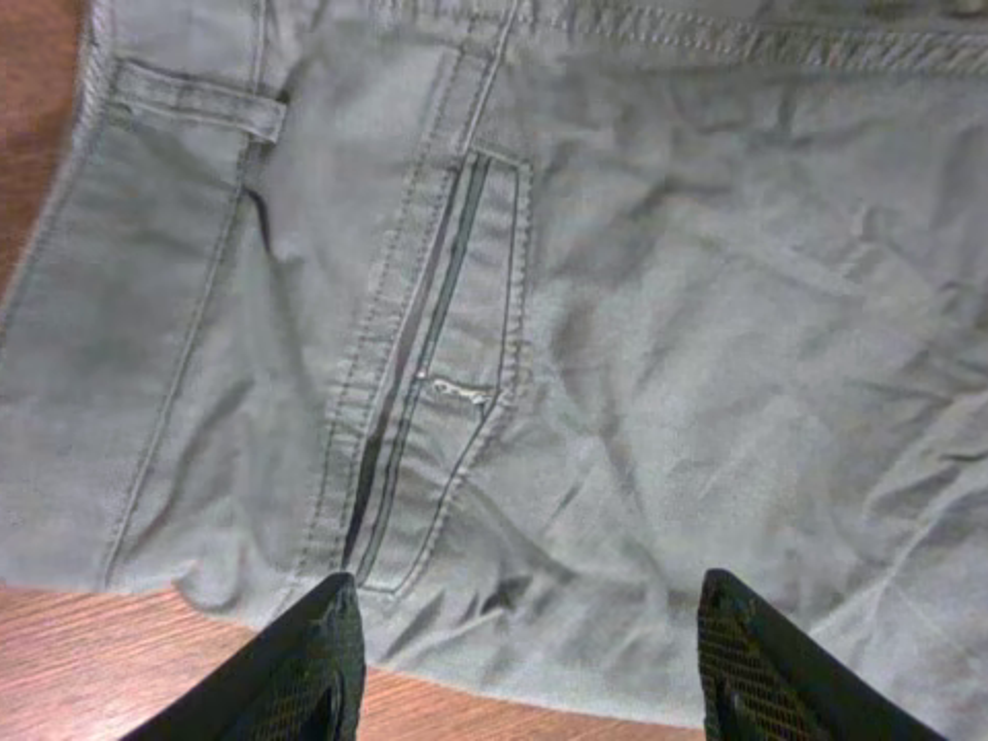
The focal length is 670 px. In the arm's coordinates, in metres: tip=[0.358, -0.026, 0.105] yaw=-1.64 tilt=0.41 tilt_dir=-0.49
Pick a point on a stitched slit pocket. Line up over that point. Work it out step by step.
Stitched slit pocket: pixel (435, 371)
Where the gripper would land: (470, 459)
Gap right in the picture ≈ -0.011 m
Gap up in the picture ≈ 0.025 m
Picture right, in the arm's axes = (cos(yaw), sin(yaw)) = (cos(-1.64), sin(-1.64)) = (-0.069, -0.998)
Picture up, in the arm's axes = (-sin(yaw), cos(yaw)) = (0.998, -0.069)
Move = gap right × picture right + gap up × picture up = -0.011 × (-0.069, -0.998) + 0.025 × (0.998, -0.069) = (0.026, 0.009) m
New position = tip + move = (0.358, -0.026) + (0.026, 0.009) = (0.384, -0.017) m
Distance to move = √(0.026² + 0.009²) = 0.028 m
Lined up already (within 0.02 m)? 0.028 ≥ 0.02, so no
